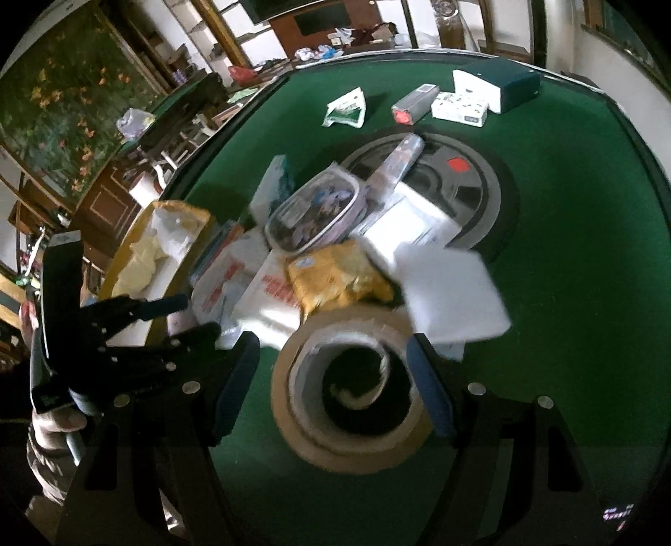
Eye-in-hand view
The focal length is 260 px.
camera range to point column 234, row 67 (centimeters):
200.6
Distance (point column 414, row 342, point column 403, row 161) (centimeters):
21.6
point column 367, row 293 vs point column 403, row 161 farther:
point column 403, row 161
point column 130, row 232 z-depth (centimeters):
33.9
